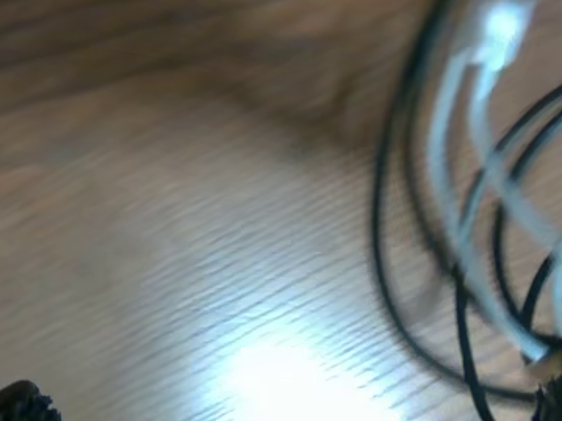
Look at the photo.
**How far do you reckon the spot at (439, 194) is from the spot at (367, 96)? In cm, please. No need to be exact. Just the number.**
5

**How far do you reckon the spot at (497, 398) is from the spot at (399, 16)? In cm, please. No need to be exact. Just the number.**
18

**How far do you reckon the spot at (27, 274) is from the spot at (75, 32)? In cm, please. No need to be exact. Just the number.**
9

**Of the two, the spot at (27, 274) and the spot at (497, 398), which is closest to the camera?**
spot at (27, 274)

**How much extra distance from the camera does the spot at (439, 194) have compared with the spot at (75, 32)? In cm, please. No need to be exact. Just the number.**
4

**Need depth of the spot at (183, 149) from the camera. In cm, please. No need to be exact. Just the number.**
19

